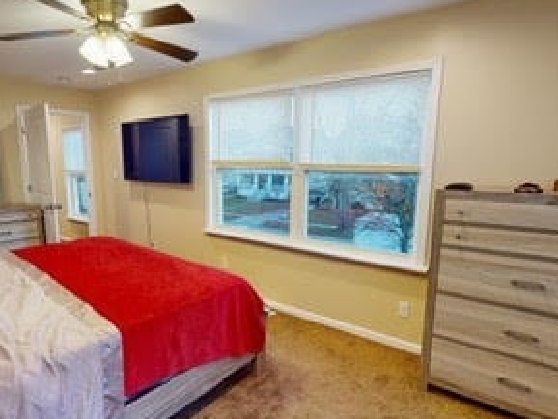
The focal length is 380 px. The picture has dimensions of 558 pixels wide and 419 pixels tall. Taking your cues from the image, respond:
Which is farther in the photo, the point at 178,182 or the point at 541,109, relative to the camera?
the point at 178,182

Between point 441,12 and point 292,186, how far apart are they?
1.57 meters

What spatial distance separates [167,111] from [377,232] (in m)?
2.52

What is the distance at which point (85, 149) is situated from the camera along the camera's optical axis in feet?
15.0

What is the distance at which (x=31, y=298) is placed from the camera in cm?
177

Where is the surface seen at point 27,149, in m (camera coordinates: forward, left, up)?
(3.72, 2.76, 0.64)

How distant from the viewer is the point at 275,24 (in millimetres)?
2717

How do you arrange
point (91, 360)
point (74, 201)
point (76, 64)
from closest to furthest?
point (91, 360) < point (76, 64) < point (74, 201)

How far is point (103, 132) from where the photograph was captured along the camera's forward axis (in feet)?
15.4

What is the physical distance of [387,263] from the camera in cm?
286

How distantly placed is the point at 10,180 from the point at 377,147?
3861mm

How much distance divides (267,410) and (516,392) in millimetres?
1306

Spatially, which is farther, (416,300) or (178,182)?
(178,182)

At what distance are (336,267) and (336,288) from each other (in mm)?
177

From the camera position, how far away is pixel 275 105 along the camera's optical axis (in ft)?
11.0

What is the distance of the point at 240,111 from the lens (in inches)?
141

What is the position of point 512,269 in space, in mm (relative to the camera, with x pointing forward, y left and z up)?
(2085, -1139, -309)

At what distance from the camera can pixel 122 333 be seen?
1.56 m

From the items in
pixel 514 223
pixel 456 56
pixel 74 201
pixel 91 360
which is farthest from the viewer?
pixel 74 201

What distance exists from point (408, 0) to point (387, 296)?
1.98m

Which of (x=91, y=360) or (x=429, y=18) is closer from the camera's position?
(x=91, y=360)

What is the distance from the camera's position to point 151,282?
2111 millimetres

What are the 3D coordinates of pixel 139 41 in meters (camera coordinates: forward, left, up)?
(2.07, 0.83, 0.96)
